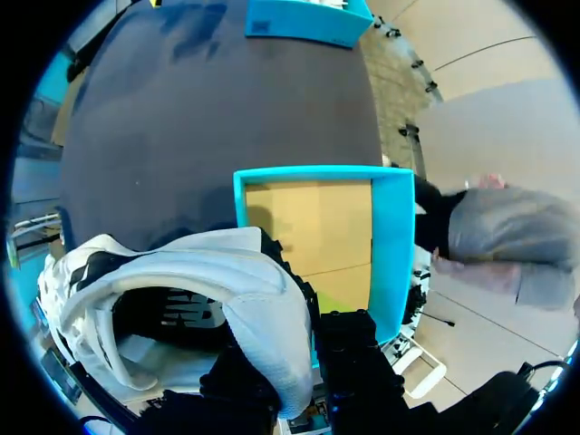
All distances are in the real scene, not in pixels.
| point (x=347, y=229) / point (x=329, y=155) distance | 0.173 m |
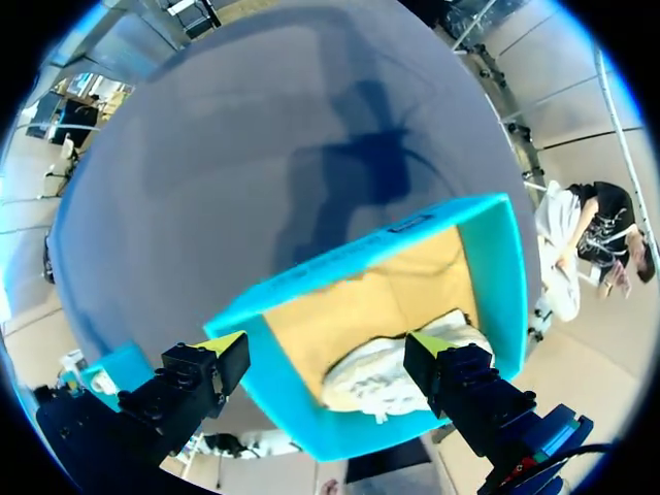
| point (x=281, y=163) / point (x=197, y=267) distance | 0.229 m |
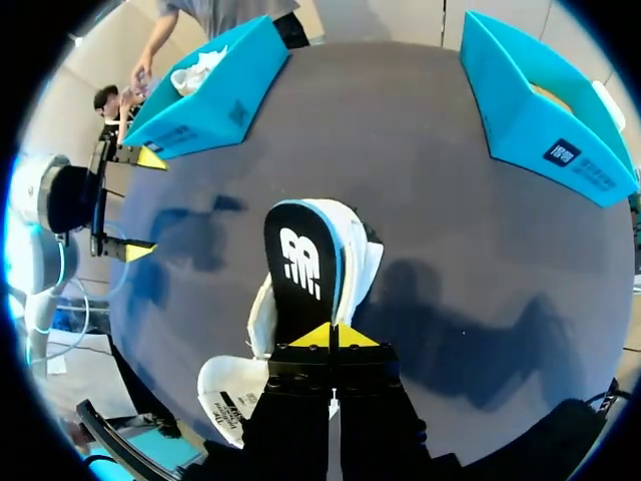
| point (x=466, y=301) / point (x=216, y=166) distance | 0.447 m |
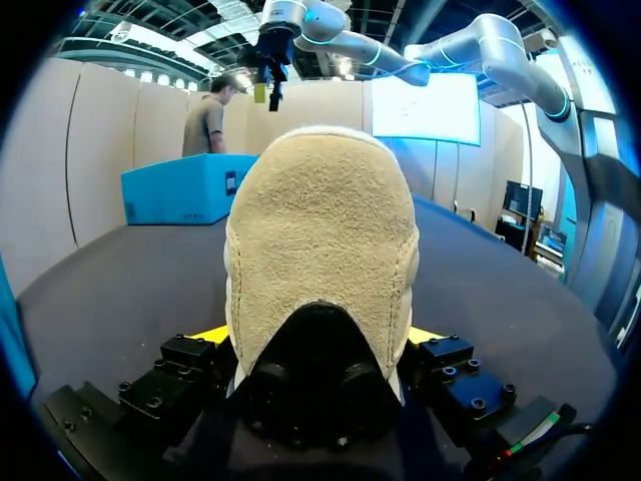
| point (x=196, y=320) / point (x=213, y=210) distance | 0.300 m |
